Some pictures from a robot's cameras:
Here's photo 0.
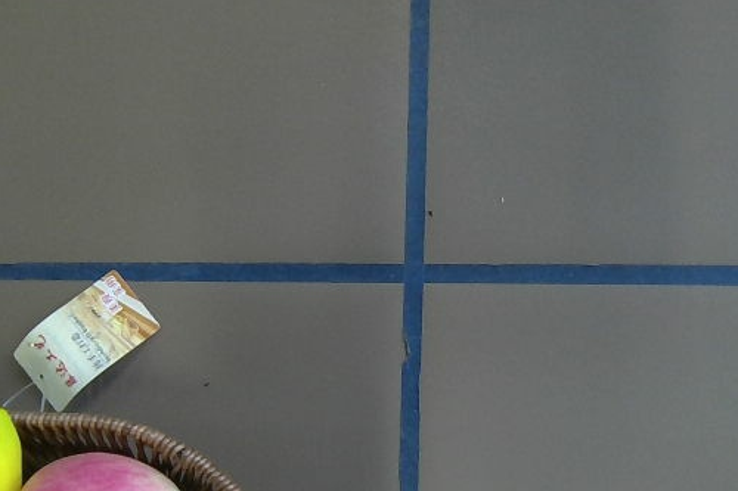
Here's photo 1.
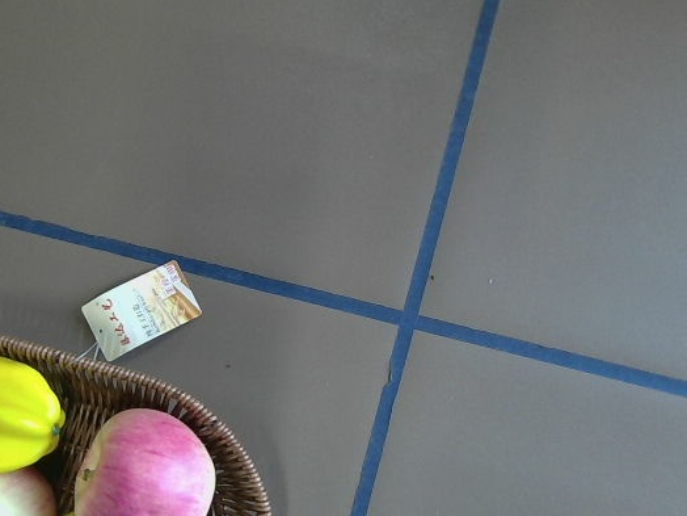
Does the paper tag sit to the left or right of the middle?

left

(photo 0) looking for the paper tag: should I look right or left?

left

